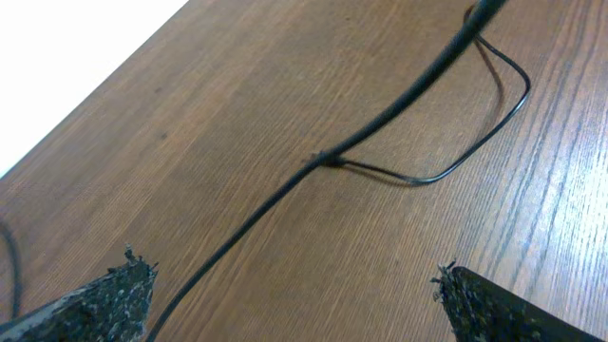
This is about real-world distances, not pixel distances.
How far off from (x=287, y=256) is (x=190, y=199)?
0.093m

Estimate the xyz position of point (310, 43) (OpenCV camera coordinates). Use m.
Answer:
(0.006, -0.132, 0.315)

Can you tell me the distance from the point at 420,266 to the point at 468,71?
0.182 meters

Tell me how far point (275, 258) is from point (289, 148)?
9.0cm

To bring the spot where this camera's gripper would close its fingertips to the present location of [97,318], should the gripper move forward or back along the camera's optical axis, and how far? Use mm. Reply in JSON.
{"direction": "back", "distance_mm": 25}

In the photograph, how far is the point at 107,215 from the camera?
248 mm

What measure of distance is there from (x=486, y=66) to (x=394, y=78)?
0.082m

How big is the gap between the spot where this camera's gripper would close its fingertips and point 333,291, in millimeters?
115

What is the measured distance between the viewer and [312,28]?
1.071ft

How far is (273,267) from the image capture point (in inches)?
8.33

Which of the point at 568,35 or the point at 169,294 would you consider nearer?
the point at 169,294

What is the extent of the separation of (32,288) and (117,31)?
0.254 m

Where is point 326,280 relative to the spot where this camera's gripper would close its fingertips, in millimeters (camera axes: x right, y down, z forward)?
(15, 38, 108)

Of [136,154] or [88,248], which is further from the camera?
[136,154]

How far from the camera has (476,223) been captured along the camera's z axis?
0.209 m

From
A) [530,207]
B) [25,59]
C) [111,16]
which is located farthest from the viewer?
[111,16]

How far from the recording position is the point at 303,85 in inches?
11.37

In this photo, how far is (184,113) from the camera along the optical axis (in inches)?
11.42

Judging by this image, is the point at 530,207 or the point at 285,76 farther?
the point at 285,76

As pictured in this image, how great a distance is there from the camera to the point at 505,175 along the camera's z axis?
223 mm

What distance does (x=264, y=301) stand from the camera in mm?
202

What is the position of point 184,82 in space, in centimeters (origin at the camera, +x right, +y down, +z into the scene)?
(-12.1, -9.1, 31.1)

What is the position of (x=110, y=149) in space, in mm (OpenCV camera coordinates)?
(-178, -20, 281)

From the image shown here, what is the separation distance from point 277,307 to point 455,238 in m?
0.126

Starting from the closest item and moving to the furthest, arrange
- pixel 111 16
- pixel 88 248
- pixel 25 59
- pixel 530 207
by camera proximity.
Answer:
pixel 530 207 < pixel 88 248 < pixel 25 59 < pixel 111 16

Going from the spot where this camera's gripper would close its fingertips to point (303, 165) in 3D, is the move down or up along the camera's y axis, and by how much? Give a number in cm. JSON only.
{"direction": "up", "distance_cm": 3.8}

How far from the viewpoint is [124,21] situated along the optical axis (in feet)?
1.074
